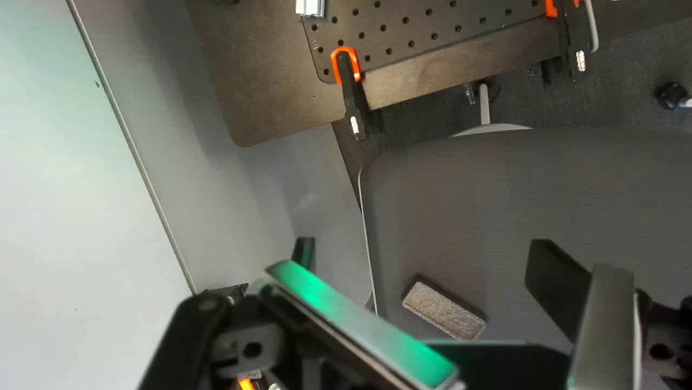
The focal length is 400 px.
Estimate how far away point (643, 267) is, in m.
0.544
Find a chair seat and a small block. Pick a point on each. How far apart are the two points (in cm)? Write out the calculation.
Chair seat: at (519, 206), depth ≈ 56.9 cm
Small block: at (446, 310), depth ≈ 61.2 cm
Difference in the image plane ≈ 18.8 cm
Depth difference = 61.2 - 56.9 = 4.3 cm
Distance = √(difference in the image plane² + depth difference²) = √(18.8² + 4.3²) = 19.3 cm
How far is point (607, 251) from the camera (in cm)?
55.3
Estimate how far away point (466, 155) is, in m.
0.567
